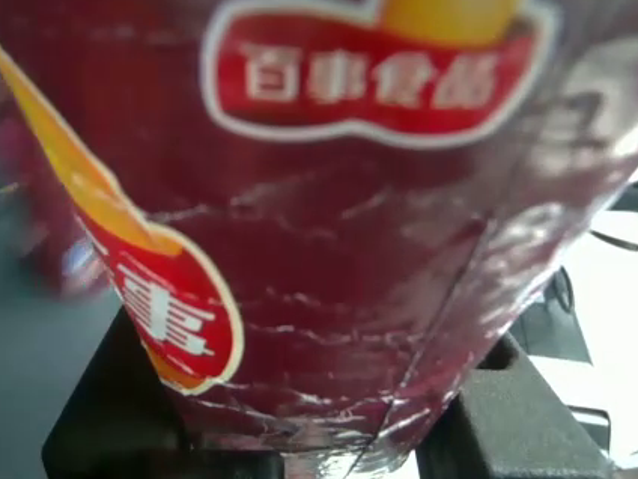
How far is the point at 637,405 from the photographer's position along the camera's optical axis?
1.657 feet

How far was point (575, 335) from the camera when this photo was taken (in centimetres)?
55.5

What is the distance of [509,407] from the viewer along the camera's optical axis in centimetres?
7.8

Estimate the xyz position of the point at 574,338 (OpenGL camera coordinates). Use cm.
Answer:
(26.4, -10.3, -55.1)

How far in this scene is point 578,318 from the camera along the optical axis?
574mm

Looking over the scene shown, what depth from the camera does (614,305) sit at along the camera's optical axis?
60.7 cm

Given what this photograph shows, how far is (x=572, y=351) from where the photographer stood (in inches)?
21.16

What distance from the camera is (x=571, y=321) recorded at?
0.57 m

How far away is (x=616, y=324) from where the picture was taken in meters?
0.58

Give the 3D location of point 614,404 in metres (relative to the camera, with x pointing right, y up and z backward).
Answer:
(0.276, -0.155, -0.499)

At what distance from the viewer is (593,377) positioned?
1.692 feet

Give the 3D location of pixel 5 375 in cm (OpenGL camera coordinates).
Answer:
(-18.4, -8.0, -26.5)
